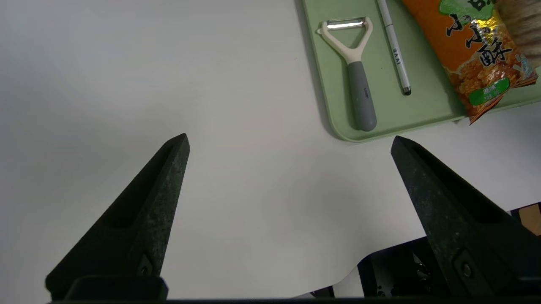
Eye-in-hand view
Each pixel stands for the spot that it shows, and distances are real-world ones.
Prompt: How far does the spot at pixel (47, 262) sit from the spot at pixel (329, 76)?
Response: 38.3cm

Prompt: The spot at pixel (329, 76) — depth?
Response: 33.9cm

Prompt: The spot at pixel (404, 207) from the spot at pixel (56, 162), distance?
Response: 41.6cm

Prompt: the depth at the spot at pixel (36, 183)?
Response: 29.1cm

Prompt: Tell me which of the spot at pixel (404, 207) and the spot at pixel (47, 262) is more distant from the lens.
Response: the spot at pixel (404, 207)

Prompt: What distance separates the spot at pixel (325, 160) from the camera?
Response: 33.7cm

